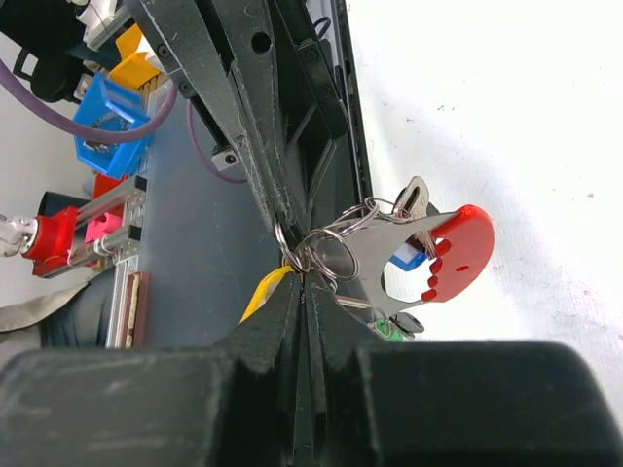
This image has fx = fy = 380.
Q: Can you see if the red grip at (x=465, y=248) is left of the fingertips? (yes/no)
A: no
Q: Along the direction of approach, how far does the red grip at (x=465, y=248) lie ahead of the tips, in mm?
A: roughly 16 mm
